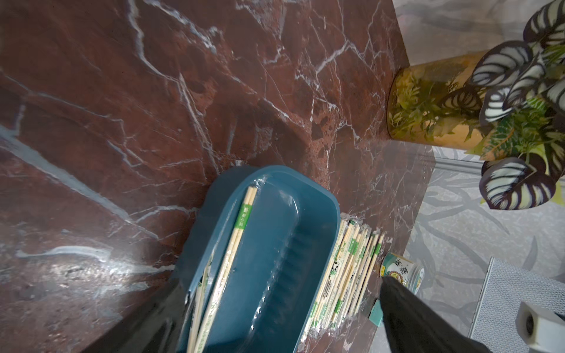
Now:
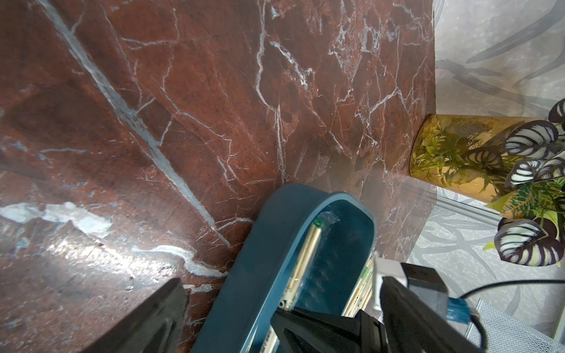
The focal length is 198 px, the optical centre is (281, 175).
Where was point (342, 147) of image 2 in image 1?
[287, 115]
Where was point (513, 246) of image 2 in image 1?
[500, 191]
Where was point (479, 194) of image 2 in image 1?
[464, 143]
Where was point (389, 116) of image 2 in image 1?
[344, 75]
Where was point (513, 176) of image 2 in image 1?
[487, 112]
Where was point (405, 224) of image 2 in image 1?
[399, 192]
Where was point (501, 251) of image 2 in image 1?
[489, 198]
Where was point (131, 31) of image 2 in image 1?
out of view
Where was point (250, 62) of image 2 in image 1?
[122, 27]
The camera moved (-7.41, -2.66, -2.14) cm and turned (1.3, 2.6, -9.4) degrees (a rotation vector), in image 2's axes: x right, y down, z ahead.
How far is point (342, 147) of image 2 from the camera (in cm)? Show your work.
Match in image 1: (287, 115)
Lens distortion: small
With the camera's turn undone = (287, 115) rotated by (-1.3, -2.6, 9.4) degrees = (287, 121)
Shift in x = 287 - 342 = -55 px
Pixels from centre = 287 - 281 = 6 px
Depth = (focal length × move right - pixels from centre × move ahead) / shift = (198 × (-7.41) - 6 × (-2.14)) / (-55) = (-1467.18 - (-12.84)) / (-55) = -1454.34 / (-55) = 26.4 cm
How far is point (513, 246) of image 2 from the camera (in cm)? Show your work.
Match in image 1: (500, 191)
Lens distortion: small
With the camera's turn undone = (500, 191) rotated by (-1.3, -2.6, 9.4) degrees = (476, 228)
Shift in x = 476 - 513 = -37 px
Pixels from centre = 476 - 281 = 195 px
Depth = (focal length × move right - pixels from centre × move ahead) / shift = (198 × (-7.41) - 195 × (-2.14)) / (-37) = (-1467.18 - (-417.3)) / (-37) = -1049.88 / (-37) = 28.4 cm
